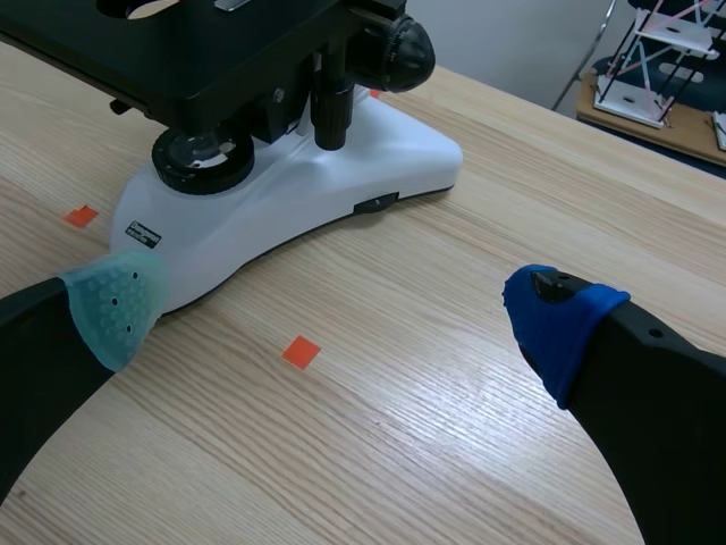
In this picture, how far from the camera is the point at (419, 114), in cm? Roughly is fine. 48 cm
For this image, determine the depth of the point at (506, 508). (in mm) 263 mm
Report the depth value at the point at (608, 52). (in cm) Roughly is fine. 120 cm
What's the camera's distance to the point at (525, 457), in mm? 282 mm
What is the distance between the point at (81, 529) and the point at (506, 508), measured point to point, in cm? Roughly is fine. 24 cm
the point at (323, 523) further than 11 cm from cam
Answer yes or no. yes
